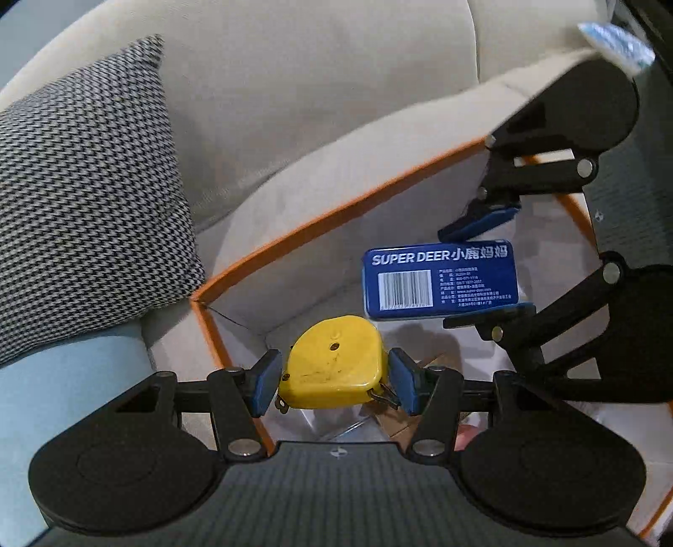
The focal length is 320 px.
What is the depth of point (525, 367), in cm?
11.3
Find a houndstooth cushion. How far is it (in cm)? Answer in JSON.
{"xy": [96, 232], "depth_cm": 20.7}
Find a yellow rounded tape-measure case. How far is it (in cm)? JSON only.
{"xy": [337, 359], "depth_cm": 13.1}
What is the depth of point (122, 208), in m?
0.21
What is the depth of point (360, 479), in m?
0.05
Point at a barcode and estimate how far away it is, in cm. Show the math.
Pixel: (400, 289)
Edges: (378, 292), (431, 288)
Apparent size = √((431 − 378)² + (292 − 288)²) = 53 px
Physical size ≈ 2.7 cm
Distance = focal length × physical size ÷ apparent size = 320 × 2.7 ÷ 53 = 16.3 cm
